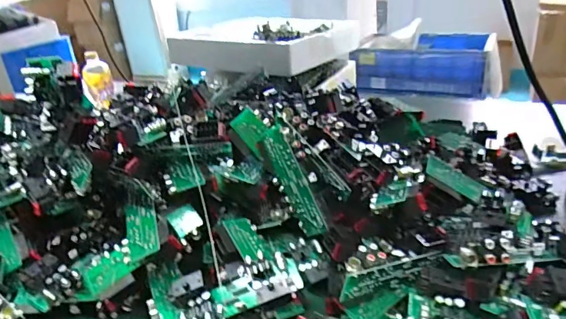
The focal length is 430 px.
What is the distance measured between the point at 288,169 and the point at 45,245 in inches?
13.93

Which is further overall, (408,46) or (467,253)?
(408,46)

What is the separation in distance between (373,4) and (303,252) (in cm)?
218.6

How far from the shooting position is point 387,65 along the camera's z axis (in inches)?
82.92

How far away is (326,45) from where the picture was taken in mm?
989

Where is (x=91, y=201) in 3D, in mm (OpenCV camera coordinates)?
(-254, 56, 570)

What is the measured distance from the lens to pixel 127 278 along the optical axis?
0.496 m

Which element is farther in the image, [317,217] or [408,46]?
[408,46]

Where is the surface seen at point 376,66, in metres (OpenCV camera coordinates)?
(0.465, -0.461, 2.137)

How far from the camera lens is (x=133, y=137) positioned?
0.498m

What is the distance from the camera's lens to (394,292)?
47.4 cm

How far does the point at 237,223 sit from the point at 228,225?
0.045 ft

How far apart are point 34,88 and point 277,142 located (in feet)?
0.941

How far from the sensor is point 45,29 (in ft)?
5.333

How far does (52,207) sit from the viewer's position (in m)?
0.555

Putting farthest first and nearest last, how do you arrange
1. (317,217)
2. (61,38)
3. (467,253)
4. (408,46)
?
(408,46), (61,38), (317,217), (467,253)

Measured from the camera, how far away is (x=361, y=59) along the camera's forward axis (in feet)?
7.179

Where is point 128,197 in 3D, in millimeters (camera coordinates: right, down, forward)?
(-198, 49, 550)

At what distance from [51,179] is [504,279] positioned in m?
0.527

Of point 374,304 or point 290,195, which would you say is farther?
point 290,195

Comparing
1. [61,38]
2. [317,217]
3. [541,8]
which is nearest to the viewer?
[317,217]

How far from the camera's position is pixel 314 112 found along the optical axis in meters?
0.559

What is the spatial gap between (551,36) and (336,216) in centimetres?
250.0
